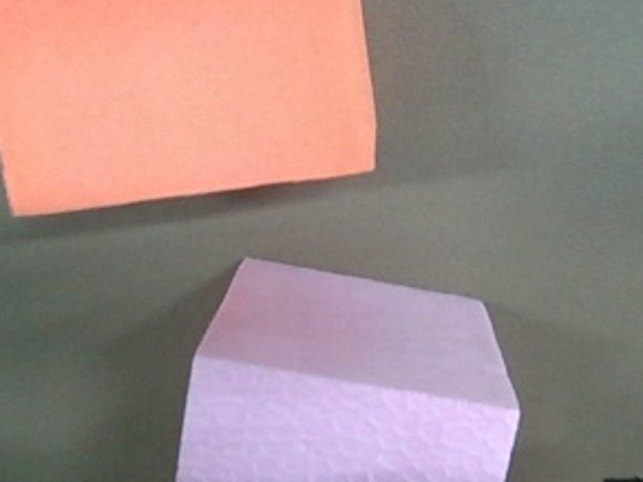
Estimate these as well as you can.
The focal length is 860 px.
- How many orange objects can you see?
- One
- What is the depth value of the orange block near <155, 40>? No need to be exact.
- Approximately 143 millimetres.
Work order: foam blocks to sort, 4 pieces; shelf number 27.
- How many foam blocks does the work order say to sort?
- 4 pieces
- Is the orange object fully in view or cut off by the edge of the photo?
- Cut off by the edge
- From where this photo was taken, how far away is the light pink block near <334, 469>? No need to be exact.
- Approximately 156 millimetres.
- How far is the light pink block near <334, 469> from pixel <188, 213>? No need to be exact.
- Approximately 81 millimetres.
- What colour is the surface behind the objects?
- Grey
